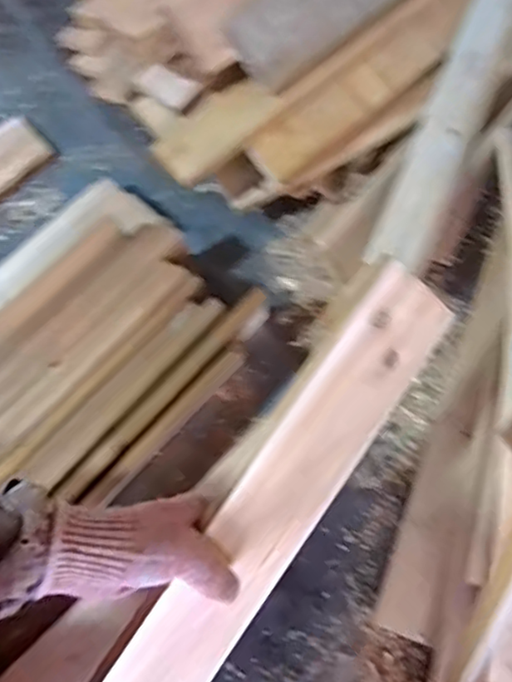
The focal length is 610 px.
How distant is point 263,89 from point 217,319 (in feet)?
0.77

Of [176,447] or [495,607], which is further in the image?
[176,447]

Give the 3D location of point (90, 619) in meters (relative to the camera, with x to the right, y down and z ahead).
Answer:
(-0.151, 0.254, 0.596)

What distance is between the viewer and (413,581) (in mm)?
598

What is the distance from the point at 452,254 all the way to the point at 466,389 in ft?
0.52

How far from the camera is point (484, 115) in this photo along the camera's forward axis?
642 millimetres

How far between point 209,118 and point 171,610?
17.79 inches

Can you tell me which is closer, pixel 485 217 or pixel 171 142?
pixel 171 142

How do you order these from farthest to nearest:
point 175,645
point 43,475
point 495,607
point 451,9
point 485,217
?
point 485,217, point 451,9, point 43,475, point 175,645, point 495,607

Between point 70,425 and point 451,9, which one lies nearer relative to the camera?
point 70,425

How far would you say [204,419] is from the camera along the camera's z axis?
26.01 inches

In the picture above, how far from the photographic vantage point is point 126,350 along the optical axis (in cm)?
58.9

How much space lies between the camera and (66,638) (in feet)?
1.95

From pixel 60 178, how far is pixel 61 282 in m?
0.17

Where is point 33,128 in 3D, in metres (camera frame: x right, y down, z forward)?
(-0.262, -0.252, 0.726)

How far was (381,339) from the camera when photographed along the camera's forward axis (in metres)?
0.45

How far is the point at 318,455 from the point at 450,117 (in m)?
0.40

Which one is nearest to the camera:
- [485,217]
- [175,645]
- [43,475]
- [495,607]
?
[495,607]

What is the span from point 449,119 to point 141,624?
0.56 metres

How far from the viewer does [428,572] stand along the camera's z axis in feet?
1.96

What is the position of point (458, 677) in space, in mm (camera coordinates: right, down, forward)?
(130, 215, 402)

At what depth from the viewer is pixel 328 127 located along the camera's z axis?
63.0cm

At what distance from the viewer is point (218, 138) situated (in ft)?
1.97
